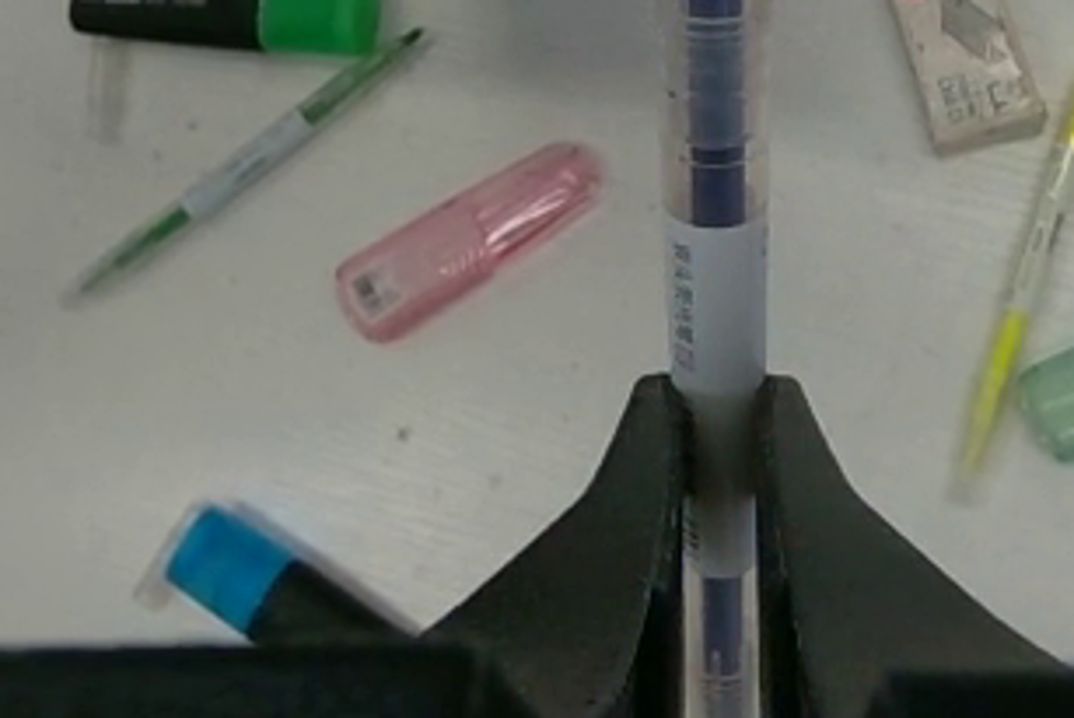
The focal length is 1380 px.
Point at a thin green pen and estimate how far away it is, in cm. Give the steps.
Position in the image: (229, 183)
Edges: (73, 300), (420, 34)
Size in the image = √((420 − 73)² + (300 − 34)²) = 437 px
Real size ≈ 14.3 cm
Distance from the camera = focal length × real size / size in the image = 1380 × 14.3 / 437 = 45.2 cm
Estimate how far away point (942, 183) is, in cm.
38.8
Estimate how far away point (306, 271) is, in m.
0.424
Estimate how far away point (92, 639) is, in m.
0.423
